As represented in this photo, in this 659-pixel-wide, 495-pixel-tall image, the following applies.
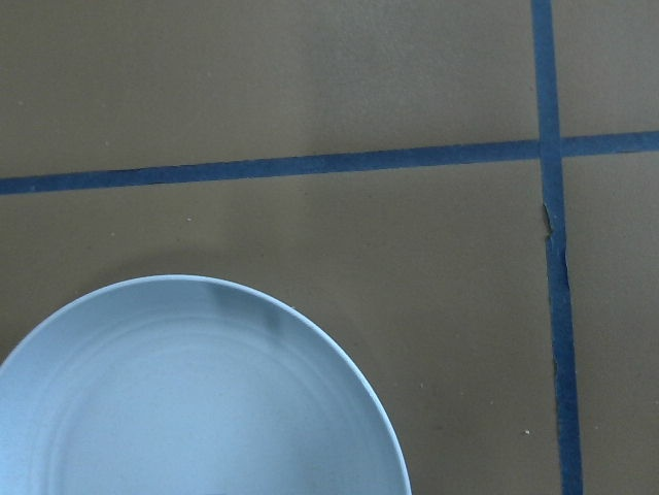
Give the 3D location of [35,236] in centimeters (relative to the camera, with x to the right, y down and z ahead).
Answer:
(-17.1, -0.5, 27.5)

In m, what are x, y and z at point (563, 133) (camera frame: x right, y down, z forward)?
(0.120, -0.058, 0.244)

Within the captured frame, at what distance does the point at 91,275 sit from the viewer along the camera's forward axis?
0.27m

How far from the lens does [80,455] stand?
258mm

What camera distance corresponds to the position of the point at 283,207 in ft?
0.85

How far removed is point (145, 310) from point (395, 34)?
19.8 cm

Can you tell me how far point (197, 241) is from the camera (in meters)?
0.26

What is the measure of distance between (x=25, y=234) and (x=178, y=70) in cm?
13.0

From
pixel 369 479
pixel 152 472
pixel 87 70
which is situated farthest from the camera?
pixel 87 70

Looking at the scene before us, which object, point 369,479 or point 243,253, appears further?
point 243,253

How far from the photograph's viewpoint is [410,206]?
9.88 inches

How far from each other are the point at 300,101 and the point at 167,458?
0.672 ft

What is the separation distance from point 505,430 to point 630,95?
0.595 feet

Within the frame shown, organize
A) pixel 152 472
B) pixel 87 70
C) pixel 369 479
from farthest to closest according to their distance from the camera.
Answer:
1. pixel 87 70
2. pixel 152 472
3. pixel 369 479

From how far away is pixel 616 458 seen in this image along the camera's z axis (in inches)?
9.14

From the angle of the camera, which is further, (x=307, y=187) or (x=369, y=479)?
(x=307, y=187)

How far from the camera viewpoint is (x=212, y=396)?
0.25 meters

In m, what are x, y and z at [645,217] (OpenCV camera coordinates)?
(0.157, -0.014, 0.237)

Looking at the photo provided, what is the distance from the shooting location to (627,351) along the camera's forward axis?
235mm

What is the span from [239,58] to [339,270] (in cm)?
13.1

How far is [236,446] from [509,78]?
240 millimetres

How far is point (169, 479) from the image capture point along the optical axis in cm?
25.3
